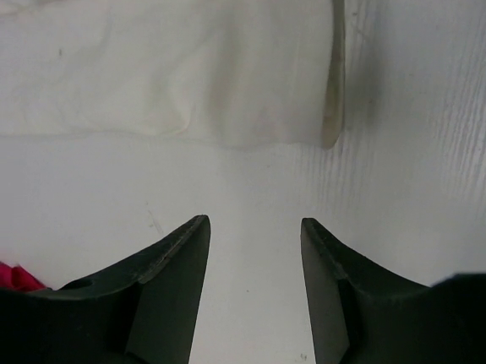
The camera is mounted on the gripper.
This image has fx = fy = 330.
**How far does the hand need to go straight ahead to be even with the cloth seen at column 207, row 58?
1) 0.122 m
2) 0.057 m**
1

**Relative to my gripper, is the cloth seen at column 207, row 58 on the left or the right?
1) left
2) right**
1

